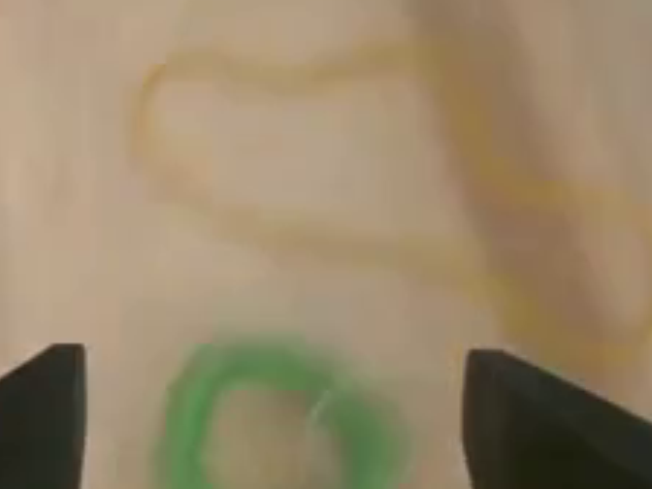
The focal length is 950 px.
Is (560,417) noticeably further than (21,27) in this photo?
No

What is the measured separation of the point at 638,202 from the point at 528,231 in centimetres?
3.3

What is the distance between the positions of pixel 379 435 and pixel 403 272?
0.04m

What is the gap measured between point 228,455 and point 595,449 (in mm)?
135

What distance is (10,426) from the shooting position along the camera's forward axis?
0.259 ft

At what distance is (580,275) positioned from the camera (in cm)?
24.5

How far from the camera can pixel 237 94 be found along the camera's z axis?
234mm

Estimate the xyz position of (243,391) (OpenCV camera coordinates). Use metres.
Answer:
(-0.019, 0.033, 0.212)

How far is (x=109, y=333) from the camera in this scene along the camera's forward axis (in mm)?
208

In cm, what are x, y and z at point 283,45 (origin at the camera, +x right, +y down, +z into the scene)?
(-1.1, -5.1, 24.2)

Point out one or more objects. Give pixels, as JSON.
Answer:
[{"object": "green rubber band", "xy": [280, 452]}]

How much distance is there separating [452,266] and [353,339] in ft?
0.10

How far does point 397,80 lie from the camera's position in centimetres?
24.8

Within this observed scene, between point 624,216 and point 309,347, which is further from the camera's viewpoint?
point 624,216

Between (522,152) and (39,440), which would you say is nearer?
(39,440)

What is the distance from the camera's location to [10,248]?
0.679 ft

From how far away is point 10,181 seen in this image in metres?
0.21

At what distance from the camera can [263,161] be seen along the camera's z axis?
0.23m
